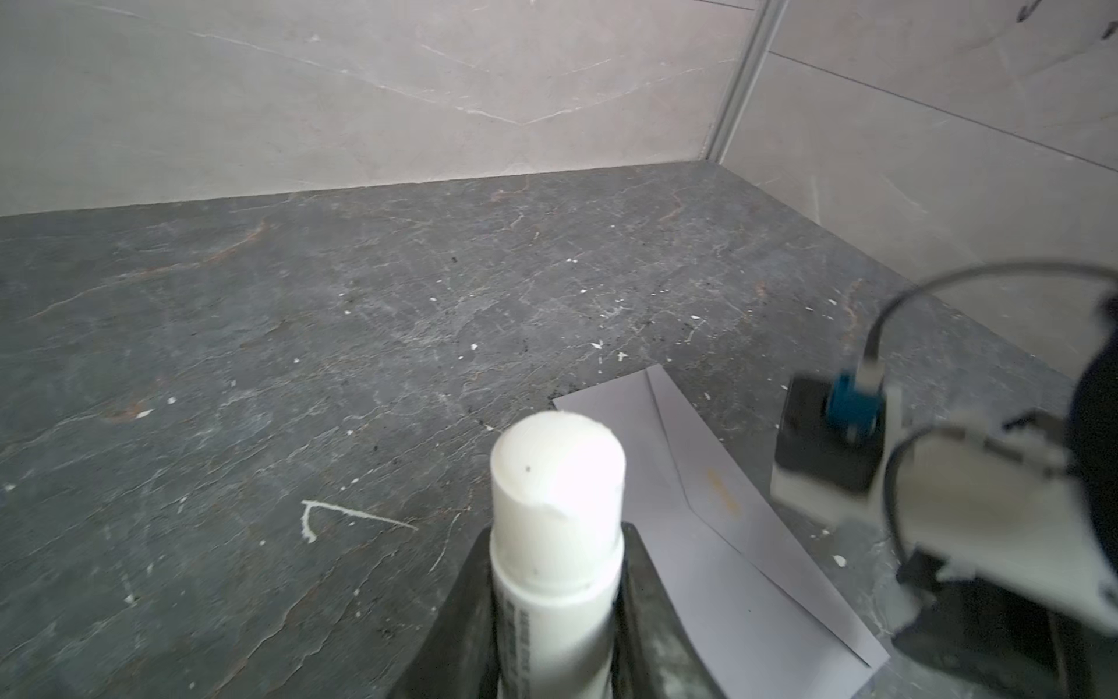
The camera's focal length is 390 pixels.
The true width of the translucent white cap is 21 mm.
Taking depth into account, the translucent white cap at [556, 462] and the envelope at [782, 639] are 248 mm apart.
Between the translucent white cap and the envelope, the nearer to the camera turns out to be the translucent white cap.
